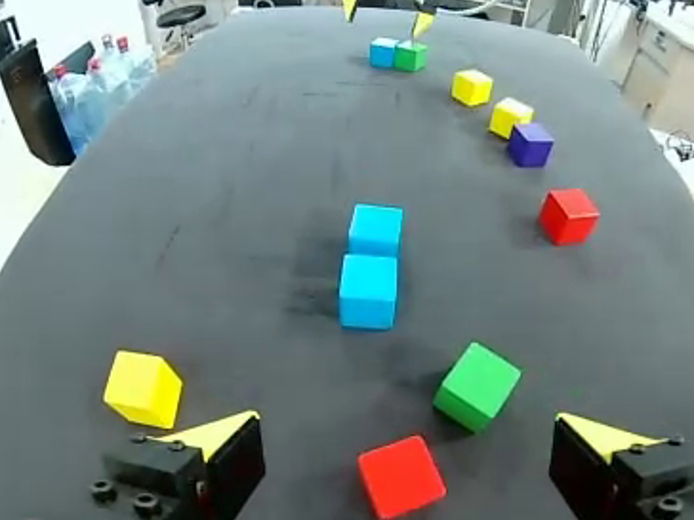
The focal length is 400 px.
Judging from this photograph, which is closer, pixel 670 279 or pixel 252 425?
pixel 252 425

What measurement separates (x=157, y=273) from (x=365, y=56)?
0.399 meters

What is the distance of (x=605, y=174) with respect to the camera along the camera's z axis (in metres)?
0.334

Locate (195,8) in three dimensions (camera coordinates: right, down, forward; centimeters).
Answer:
(-97.7, -151.4, 197.2)

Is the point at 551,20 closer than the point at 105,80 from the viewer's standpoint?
No

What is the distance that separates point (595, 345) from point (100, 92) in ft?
6.360

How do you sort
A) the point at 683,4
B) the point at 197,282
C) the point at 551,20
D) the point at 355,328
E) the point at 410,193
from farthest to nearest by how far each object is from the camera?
the point at 551,20 → the point at 683,4 → the point at 410,193 → the point at 197,282 → the point at 355,328

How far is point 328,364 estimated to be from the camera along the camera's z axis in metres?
0.216

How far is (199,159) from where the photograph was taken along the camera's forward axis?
1.130ft

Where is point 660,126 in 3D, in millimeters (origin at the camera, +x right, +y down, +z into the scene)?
(1518, -694, 1458)

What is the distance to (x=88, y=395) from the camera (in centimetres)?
20.0

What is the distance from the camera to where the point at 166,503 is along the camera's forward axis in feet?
0.194

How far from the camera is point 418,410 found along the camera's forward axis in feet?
0.648

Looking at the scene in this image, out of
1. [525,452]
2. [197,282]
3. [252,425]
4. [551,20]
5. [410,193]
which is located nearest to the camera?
[252,425]

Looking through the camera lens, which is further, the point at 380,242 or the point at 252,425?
the point at 380,242

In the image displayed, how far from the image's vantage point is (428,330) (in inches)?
9.01

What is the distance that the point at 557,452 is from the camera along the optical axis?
3.54 inches

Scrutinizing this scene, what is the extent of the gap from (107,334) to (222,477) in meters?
0.198

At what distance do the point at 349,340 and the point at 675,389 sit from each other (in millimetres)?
219

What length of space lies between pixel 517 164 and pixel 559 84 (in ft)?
0.838

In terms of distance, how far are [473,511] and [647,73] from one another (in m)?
2.192

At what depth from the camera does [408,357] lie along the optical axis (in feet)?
0.716

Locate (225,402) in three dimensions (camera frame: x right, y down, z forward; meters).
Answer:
(-0.068, 0.076, 0.202)
